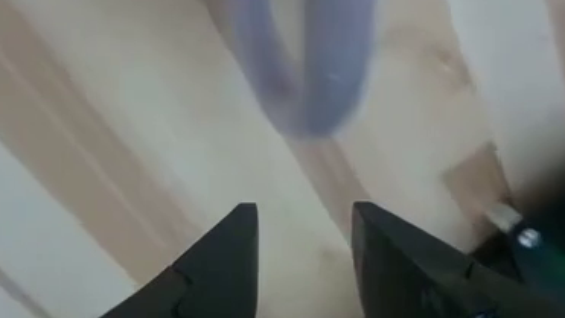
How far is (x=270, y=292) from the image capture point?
246 mm

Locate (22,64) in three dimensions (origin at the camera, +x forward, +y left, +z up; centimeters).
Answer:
(16.6, 9.1, 3.3)

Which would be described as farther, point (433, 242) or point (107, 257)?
point (107, 257)

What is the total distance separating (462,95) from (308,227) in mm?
93

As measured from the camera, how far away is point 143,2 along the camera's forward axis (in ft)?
0.554

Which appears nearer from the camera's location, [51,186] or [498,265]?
[51,186]

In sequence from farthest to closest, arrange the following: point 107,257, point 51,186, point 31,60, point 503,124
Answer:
1. point 503,124
2. point 107,257
3. point 51,186
4. point 31,60

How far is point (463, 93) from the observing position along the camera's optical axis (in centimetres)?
22.7

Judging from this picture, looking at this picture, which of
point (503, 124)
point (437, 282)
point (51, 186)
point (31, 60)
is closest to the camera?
point (437, 282)

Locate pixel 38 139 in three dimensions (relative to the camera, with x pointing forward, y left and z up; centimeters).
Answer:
(17.9, 9.1, 0.7)

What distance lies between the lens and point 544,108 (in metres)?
0.245

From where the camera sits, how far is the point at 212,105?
19.4 cm

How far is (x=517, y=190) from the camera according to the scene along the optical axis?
264mm

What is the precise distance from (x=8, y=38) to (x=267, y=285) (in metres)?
0.156

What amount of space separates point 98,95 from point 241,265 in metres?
0.127

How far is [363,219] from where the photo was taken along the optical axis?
3.84 inches

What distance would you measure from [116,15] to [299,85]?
74 mm

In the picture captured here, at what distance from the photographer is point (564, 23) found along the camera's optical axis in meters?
0.226

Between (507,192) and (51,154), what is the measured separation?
22.0 centimetres

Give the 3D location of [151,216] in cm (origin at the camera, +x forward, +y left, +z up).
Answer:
(20.8, 5.6, -2.4)

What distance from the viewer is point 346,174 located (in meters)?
0.228
